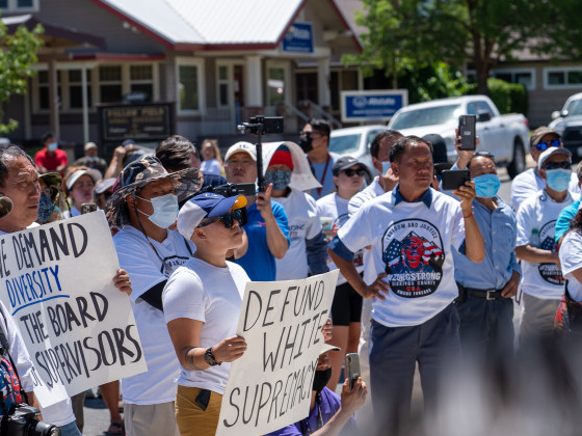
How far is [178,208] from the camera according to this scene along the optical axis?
4949mm

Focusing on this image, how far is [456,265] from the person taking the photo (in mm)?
6714

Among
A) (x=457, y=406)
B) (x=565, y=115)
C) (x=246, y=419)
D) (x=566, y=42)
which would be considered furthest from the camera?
(x=566, y=42)

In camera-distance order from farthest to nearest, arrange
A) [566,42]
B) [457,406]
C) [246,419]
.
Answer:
[566,42] > [246,419] > [457,406]

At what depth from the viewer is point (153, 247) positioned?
4.88 meters

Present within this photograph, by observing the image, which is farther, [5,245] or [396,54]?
[396,54]

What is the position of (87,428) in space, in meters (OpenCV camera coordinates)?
(-1.59, 1.65, 7.67)

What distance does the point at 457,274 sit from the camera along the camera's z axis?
22.0 feet

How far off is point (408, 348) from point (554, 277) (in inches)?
71.4

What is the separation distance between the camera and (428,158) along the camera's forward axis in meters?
5.73

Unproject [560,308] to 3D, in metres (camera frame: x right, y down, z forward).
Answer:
(1.66, 0.56, 6.03)

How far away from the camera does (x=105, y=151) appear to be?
18861 millimetres

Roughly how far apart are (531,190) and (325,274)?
12.9ft

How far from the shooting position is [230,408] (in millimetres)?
3849

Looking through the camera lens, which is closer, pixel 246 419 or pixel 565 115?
pixel 246 419

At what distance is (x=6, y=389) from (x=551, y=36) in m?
35.5

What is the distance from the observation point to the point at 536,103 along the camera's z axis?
49.8m

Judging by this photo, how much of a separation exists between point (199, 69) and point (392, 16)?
9303 millimetres

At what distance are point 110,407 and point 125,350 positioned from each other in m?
3.21

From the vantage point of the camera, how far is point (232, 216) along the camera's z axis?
4.21 meters

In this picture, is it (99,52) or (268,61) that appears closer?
(99,52)

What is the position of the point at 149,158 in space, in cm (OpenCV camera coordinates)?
(-72, -30, 498)

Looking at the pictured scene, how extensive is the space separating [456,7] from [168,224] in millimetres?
34699
